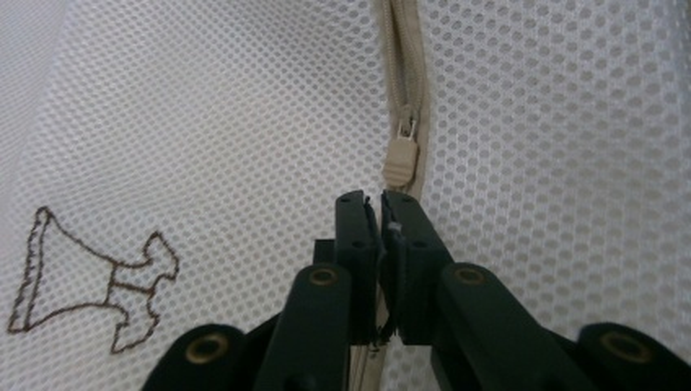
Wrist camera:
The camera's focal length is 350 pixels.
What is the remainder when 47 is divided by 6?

The remainder is 5, since 6 times 7 is 42.

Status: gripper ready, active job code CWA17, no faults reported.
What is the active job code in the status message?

The active job code is CWA17.

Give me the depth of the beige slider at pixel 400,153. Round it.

~4 inches

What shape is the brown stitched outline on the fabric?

A simple dress or garment-like outline

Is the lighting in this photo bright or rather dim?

The lighting is rather dim, with a greyish cast over the fabric.

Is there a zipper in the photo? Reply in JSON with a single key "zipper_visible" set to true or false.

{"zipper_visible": true}

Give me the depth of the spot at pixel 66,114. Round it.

~7 inches

